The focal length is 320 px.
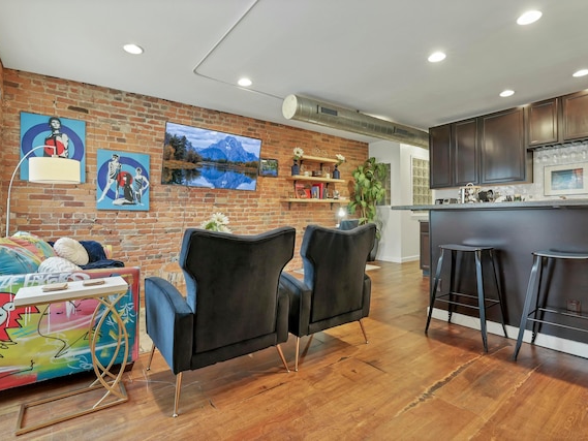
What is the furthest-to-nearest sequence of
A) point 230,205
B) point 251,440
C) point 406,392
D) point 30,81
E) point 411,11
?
point 230,205
point 30,81
point 411,11
point 406,392
point 251,440

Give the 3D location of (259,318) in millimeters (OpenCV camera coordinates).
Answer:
(-217, 636, 2096)

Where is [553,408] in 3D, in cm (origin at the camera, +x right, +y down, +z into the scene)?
(148, 107, 177)

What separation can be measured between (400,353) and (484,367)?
1.92 ft

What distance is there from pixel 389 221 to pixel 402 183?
88 centimetres

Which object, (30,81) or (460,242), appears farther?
(30,81)

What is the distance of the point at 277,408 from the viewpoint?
1.84 metres

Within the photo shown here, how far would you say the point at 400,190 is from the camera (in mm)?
6645

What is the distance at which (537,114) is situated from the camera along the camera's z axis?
432 cm

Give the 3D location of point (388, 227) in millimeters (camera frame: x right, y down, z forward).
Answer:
(2067, 160, 6965)

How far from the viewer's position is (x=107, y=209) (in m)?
4.22

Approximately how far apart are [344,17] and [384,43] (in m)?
0.59

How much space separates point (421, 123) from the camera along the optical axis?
555 centimetres

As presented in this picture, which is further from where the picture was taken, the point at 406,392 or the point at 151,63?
the point at 151,63

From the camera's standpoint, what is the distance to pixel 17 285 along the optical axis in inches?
75.7

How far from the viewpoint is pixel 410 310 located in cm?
359

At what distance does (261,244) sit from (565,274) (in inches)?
94.6

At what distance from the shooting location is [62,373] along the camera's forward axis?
209cm

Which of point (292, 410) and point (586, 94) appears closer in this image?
point (292, 410)

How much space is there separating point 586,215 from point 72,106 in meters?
5.31

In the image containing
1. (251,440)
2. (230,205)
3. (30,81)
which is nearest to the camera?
(251,440)

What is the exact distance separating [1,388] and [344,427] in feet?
6.47

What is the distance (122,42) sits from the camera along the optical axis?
3029mm
